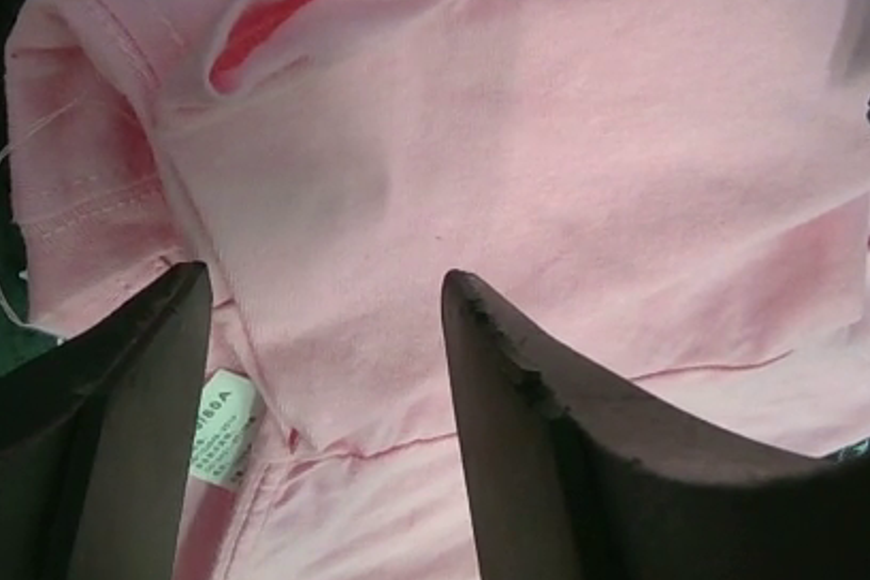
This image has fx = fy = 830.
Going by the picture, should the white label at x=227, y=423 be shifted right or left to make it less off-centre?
right

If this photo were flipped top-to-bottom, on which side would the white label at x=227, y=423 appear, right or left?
left

